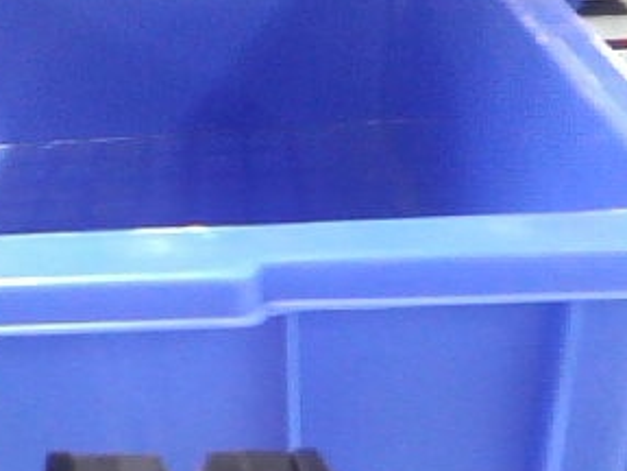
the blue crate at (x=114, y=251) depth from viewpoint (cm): 25.5
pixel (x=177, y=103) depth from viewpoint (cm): 70.7
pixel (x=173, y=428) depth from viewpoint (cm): 28.2
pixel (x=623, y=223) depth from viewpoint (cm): 26.5
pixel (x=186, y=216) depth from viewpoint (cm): 62.0
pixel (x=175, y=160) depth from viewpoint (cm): 68.6
